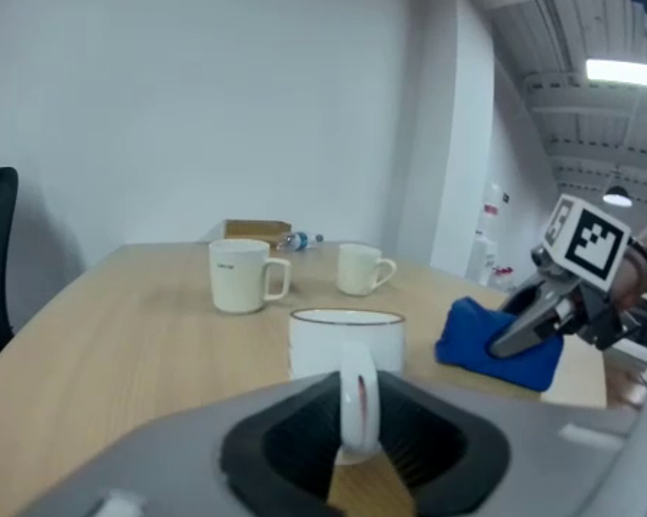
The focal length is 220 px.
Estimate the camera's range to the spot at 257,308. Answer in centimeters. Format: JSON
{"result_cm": 32.7}
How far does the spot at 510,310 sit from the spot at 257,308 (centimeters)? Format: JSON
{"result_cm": 36.2}
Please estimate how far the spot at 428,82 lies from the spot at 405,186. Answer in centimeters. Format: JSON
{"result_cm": 64.9}
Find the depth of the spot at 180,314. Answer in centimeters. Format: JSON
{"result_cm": 29.0}
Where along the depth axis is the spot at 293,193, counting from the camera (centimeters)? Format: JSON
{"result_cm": 88.6}
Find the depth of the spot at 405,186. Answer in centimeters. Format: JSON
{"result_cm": 116.3}
